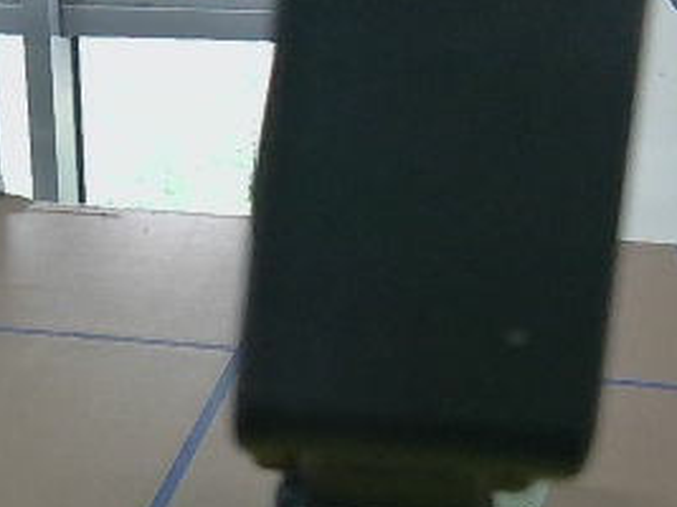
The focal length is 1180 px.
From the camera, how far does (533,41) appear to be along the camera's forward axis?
4.21 inches

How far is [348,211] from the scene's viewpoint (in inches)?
4.18

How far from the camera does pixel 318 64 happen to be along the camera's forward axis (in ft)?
0.349

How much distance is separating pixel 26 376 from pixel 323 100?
835 mm

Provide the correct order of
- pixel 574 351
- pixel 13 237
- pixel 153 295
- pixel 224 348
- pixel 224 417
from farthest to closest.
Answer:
pixel 13 237, pixel 153 295, pixel 224 348, pixel 224 417, pixel 574 351

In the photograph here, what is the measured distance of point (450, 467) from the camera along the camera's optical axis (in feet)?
0.361

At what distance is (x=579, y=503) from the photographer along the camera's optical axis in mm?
753

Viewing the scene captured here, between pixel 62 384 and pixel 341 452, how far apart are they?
811 mm

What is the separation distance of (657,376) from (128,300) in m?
0.464

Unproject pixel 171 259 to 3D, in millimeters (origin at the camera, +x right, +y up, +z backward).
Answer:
(-169, -6, -1190)

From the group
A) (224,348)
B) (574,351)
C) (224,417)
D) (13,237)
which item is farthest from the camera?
(13,237)

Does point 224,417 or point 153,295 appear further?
point 153,295

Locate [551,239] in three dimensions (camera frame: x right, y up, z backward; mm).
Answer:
(18, 1, -106)

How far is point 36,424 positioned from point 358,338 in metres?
0.754

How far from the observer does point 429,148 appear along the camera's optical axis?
10.7cm

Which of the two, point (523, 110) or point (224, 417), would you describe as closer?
point (523, 110)

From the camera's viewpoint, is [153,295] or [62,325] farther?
[153,295]

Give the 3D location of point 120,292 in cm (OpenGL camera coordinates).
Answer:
(-20.3, -3.6, -108.5)

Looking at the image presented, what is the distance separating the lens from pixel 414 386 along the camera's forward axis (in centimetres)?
10.5

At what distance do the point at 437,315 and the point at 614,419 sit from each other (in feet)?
2.642

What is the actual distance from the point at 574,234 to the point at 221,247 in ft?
3.733

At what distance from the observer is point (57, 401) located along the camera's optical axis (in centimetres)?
85.6

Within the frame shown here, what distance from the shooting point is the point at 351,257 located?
10.6 centimetres
